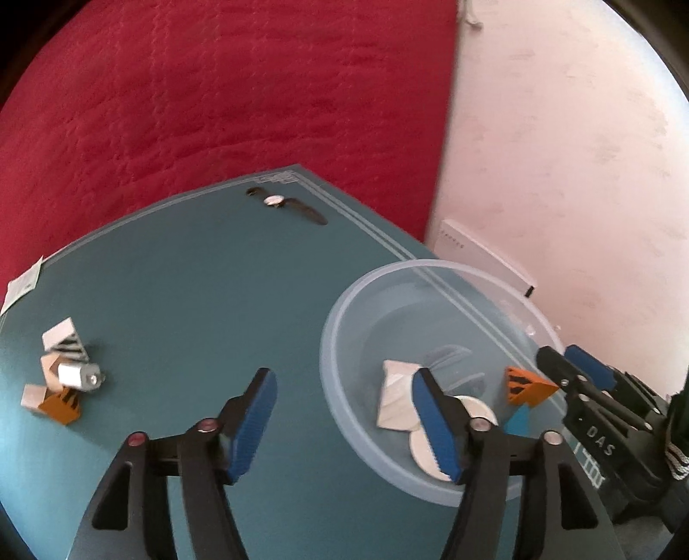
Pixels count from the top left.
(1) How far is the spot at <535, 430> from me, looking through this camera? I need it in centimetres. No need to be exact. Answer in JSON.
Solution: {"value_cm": 17}
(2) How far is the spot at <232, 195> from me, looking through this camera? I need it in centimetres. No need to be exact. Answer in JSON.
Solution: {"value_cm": 42}
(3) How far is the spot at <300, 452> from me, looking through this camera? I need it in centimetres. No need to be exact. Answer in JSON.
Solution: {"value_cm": 16}
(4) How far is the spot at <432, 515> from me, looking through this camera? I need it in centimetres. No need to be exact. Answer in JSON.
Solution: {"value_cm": 13}
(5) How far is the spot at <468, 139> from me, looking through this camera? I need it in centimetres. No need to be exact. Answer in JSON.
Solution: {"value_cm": 66}
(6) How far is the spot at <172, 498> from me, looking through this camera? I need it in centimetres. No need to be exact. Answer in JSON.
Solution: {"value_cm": 12}
